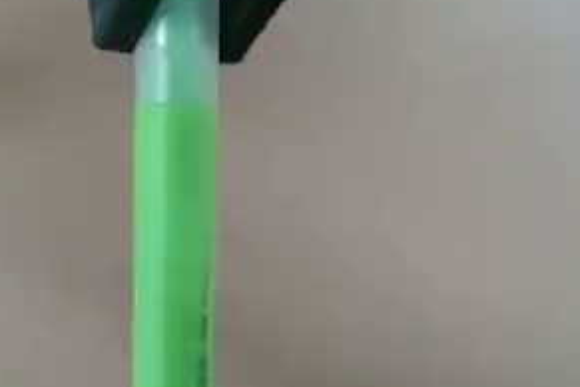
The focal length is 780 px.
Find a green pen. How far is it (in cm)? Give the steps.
Pixel: (178, 56)
Opposite edges: (135, 266), (215, 267)
Size in the image = √((215 − 135)² + (267 − 266)²) = 80 px
Real size ≈ 1.6 cm
Depth = focal length × real size ÷ size in the image = 780 × 1.6 ÷ 80 = 15.6 cm
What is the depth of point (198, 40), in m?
0.155
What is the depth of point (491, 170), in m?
0.481
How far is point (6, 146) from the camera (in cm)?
49.7
